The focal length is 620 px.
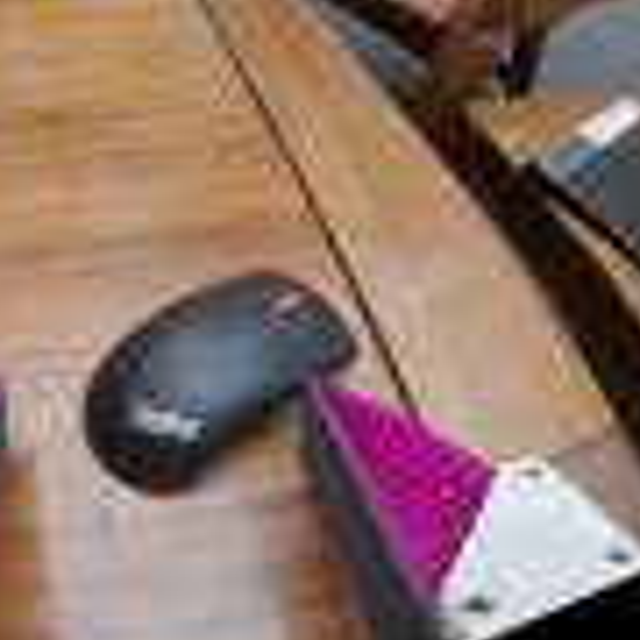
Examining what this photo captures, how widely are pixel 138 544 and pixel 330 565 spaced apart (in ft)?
0.194

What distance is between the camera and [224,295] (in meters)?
0.225

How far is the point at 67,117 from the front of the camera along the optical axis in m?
0.318

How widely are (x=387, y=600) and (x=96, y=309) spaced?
178 mm

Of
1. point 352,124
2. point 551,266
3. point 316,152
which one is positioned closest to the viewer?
point 316,152

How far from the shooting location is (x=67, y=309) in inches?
9.26

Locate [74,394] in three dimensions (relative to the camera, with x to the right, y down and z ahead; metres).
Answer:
(-0.085, 0.029, 0.211)

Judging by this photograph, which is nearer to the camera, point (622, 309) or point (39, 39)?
point (39, 39)

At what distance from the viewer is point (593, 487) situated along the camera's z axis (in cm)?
21.2

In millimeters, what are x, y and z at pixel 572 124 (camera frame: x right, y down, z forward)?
(324, -214, 700)

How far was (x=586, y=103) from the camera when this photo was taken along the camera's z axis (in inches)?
29.59

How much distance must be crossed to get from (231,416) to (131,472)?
0.119 ft

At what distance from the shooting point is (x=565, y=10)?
26.70 inches

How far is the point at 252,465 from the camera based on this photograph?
0.677 feet

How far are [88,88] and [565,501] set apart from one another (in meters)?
0.347

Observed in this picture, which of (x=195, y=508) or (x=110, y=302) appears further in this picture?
(x=110, y=302)

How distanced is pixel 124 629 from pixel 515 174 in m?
0.587

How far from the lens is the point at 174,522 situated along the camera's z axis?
0.188 metres

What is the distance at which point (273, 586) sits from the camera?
0.589 feet

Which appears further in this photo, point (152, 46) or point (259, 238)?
point (152, 46)

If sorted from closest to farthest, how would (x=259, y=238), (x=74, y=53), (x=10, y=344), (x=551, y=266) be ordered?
(x=10, y=344), (x=259, y=238), (x=74, y=53), (x=551, y=266)

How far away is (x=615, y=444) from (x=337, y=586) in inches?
4.79

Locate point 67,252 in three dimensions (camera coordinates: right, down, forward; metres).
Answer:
(-0.109, -0.027, 0.254)
